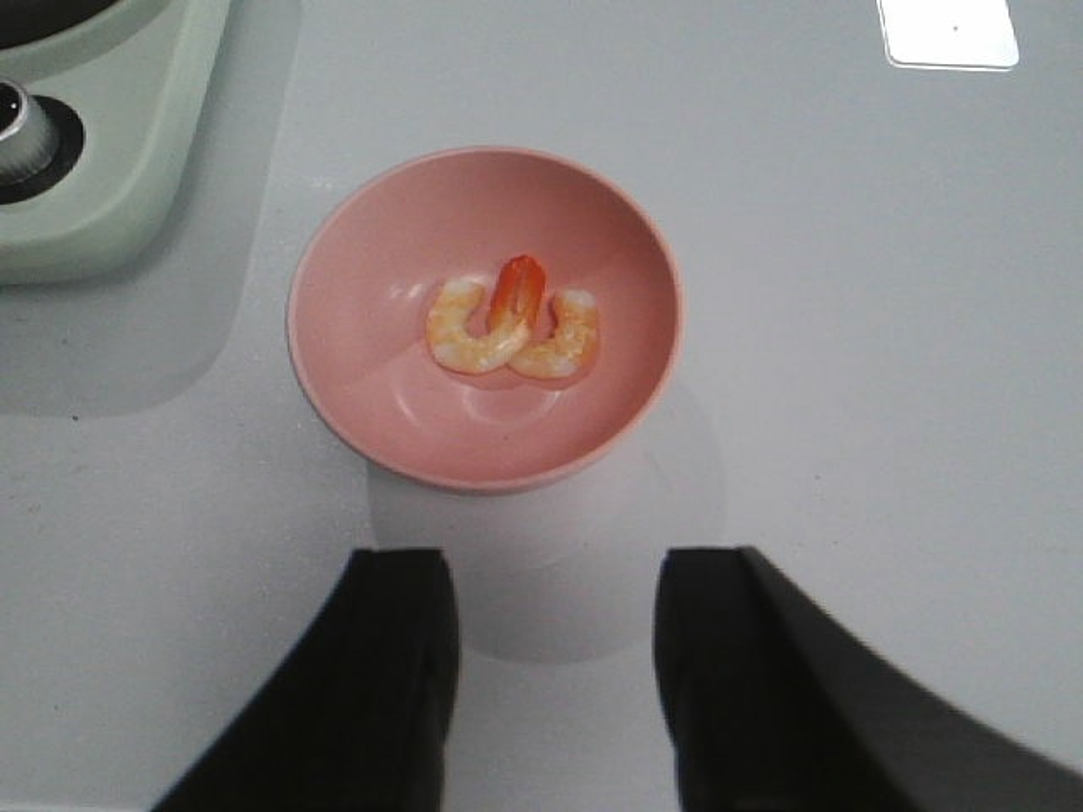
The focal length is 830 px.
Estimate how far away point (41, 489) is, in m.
0.318
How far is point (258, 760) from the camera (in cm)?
7.4
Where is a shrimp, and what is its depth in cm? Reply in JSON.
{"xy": [559, 356], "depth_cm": 32.8}
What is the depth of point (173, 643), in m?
0.294
